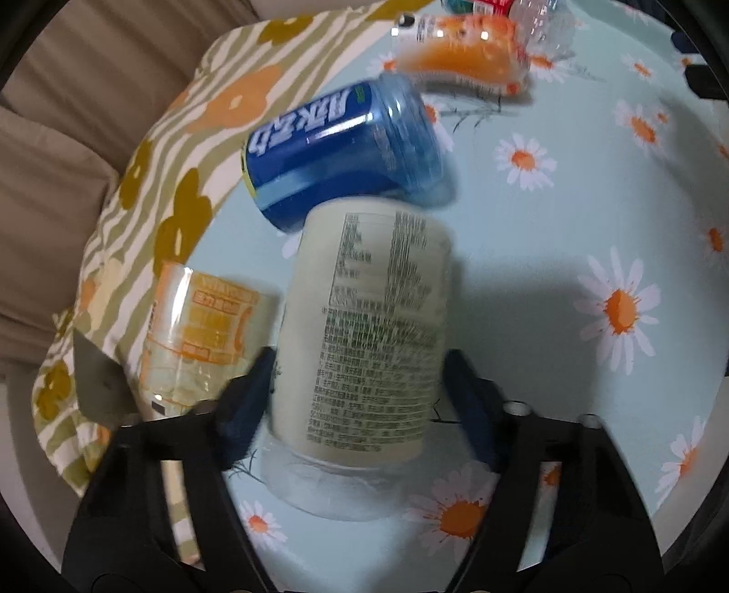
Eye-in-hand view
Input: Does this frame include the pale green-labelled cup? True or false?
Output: True
